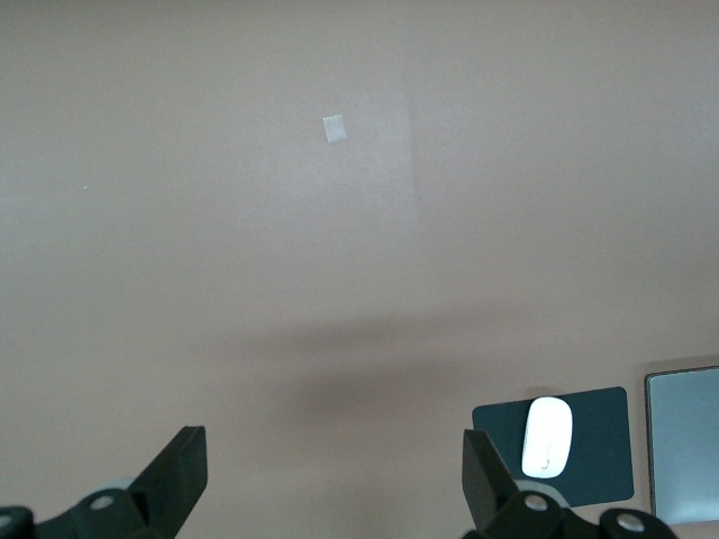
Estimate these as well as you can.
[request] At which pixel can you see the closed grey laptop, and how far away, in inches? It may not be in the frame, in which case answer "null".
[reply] (683, 445), 22.5 in
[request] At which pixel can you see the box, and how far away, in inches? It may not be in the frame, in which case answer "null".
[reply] null
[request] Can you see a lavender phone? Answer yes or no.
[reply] No
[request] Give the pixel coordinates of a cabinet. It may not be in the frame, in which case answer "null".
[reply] null
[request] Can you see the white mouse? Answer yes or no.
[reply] Yes
